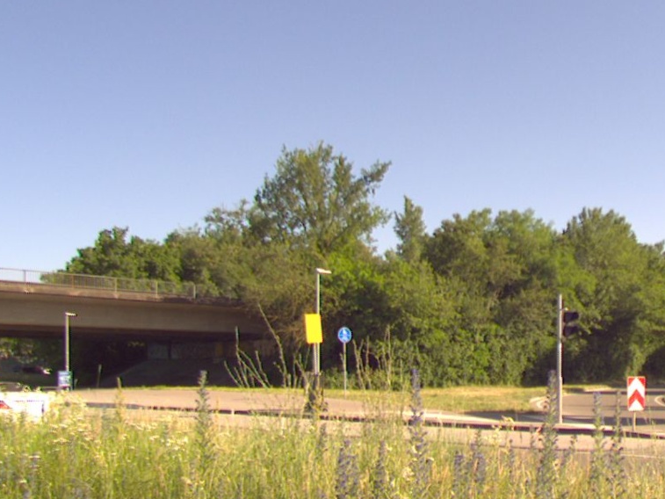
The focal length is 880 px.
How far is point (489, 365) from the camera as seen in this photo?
61.4 meters

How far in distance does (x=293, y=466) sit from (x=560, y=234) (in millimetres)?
74175

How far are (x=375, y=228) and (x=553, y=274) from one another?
14052mm

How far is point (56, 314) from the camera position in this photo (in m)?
59.4

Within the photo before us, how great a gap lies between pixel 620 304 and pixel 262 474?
6967 centimetres

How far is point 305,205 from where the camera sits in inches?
2514

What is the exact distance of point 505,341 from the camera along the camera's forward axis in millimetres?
62599

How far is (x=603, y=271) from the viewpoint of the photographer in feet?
242

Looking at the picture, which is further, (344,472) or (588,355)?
(588,355)

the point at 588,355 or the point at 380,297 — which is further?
the point at 588,355

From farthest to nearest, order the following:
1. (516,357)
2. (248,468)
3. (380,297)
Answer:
(516,357)
(380,297)
(248,468)

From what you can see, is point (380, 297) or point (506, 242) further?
point (506, 242)

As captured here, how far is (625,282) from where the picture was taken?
238ft

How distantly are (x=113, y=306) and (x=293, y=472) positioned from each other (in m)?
54.8

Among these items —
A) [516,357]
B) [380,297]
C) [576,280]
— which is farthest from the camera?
[576,280]

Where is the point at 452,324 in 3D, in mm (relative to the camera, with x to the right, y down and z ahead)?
(8536, 5123, 61577)

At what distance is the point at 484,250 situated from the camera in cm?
7143

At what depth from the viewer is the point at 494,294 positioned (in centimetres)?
6568

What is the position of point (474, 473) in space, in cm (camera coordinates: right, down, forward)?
(93, 142, 558)

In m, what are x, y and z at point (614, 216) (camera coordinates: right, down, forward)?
(24.34, -2.96, 73.76)

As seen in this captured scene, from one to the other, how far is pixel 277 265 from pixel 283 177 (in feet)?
23.6

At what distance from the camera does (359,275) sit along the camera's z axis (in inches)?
2427

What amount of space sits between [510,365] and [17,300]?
108ft
